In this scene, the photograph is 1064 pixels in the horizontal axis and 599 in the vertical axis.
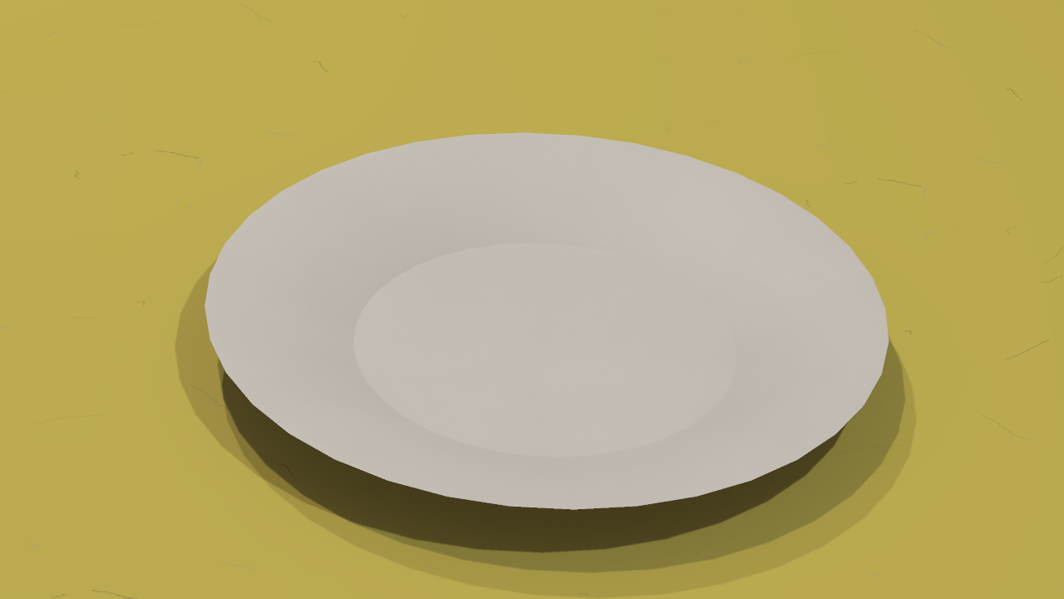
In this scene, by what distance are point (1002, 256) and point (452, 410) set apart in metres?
0.171

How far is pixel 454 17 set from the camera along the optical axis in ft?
3.796

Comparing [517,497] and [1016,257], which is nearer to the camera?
[517,497]

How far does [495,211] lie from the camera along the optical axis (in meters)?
1.052

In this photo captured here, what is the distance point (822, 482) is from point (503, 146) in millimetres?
153

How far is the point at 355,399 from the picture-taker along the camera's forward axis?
3.198 feet

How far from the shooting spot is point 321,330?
100.1 centimetres

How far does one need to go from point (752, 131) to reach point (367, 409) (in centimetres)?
18.7

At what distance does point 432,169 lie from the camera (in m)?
1.058

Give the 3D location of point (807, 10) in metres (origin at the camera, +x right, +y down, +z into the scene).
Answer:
(0.082, -0.085, 1.171)

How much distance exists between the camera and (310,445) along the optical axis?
945 millimetres

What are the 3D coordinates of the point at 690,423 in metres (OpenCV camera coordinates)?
(0.039, 0.031, 0.981)

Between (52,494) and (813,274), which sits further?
(813,274)

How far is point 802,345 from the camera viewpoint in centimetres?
100.0

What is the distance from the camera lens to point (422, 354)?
100.1 centimetres

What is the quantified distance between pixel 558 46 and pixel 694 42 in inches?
1.58

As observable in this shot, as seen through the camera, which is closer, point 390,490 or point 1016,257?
point 390,490
